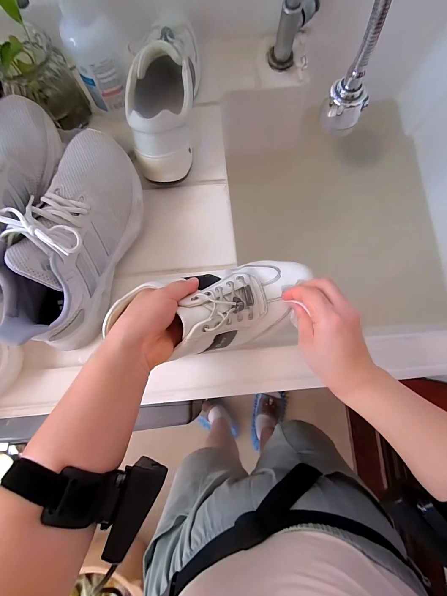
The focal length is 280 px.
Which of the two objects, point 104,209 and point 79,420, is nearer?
point 79,420

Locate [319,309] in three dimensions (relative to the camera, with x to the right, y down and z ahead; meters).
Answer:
(0.097, 0.012, 0.279)

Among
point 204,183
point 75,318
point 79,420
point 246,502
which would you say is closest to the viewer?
point 79,420

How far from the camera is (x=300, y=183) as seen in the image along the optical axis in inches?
25.92

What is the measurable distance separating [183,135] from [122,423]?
35.5 cm

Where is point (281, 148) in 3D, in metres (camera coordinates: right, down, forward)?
(0.114, -0.294, 0.544)

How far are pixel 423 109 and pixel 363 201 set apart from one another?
0.193 meters

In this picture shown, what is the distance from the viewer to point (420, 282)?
1.882ft

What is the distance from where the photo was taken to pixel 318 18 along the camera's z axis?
47.1 cm

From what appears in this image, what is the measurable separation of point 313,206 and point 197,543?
2.175 feet

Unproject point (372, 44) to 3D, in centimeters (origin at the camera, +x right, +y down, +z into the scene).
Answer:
(14.5, -24.6, 26.9)

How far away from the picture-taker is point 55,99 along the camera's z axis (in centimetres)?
38.3

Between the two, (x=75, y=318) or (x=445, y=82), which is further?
(x=445, y=82)

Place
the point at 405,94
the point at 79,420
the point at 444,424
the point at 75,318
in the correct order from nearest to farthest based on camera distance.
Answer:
1. the point at 79,420
2. the point at 444,424
3. the point at 75,318
4. the point at 405,94

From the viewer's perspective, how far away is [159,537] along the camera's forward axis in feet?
1.410

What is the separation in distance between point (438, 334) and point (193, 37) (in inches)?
23.43

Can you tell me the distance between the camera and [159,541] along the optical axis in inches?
16.80

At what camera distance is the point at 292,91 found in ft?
1.537

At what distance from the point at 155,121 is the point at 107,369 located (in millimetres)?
284

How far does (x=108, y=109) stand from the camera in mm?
419

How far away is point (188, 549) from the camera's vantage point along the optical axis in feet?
1.133

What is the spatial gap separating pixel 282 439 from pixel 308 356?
431 mm

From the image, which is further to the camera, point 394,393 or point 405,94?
point 405,94
